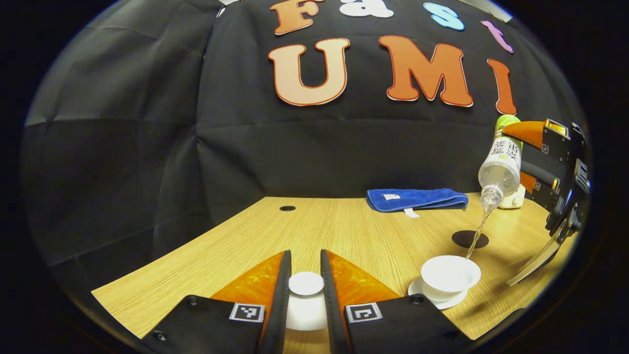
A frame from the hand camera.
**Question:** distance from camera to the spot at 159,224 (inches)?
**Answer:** Somewhere near 18.3 inches.

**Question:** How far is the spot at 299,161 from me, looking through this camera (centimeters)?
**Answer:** 71.1 centimeters, roughly.

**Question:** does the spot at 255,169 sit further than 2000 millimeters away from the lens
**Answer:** no

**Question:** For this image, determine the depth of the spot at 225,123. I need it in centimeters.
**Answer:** Depth: 66.5 centimeters.

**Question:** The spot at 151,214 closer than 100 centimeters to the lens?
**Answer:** yes

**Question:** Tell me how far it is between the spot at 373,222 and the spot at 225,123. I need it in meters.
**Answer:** Straight line: 0.661 meters.

